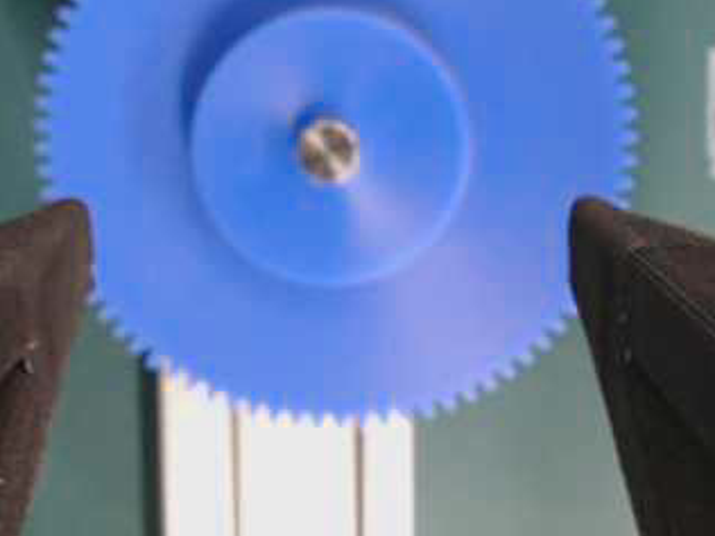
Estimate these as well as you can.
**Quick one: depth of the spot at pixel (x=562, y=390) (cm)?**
37.2 centimeters

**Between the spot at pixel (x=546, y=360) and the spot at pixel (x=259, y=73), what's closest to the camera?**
the spot at pixel (x=259, y=73)

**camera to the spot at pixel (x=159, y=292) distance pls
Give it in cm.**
30.4 centimeters

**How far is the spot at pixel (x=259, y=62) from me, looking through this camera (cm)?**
28.3 centimeters

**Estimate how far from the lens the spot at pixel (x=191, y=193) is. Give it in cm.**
29.8 centimeters

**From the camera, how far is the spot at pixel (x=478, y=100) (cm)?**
29.1 centimeters

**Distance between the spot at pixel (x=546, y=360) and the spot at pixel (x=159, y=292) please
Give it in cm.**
11.4 centimeters

